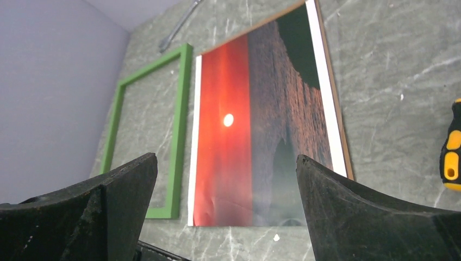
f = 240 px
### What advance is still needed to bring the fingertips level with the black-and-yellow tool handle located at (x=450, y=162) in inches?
2.0

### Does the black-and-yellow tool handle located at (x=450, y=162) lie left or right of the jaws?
right

